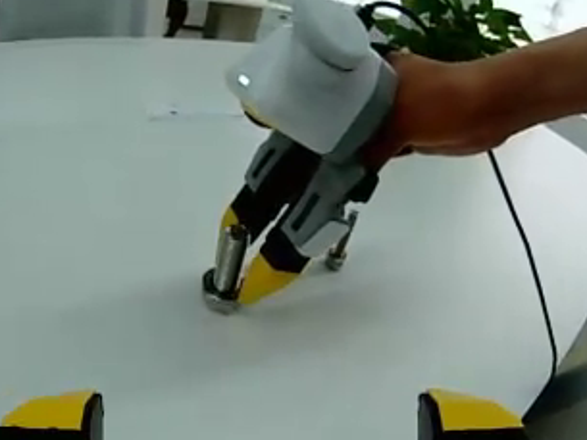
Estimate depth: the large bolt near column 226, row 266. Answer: Around 28.9 cm.
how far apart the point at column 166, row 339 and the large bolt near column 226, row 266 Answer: Around 6.8 cm.
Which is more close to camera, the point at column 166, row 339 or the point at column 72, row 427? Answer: The point at column 72, row 427.
